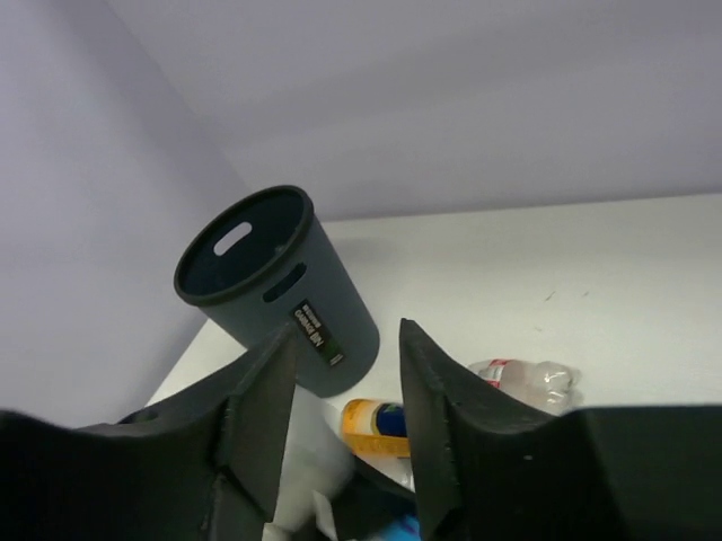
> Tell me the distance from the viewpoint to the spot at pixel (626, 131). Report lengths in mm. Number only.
592
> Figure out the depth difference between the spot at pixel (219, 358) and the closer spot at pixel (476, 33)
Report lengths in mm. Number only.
215
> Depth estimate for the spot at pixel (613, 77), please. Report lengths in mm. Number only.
550
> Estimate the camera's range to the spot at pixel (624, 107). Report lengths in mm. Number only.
571
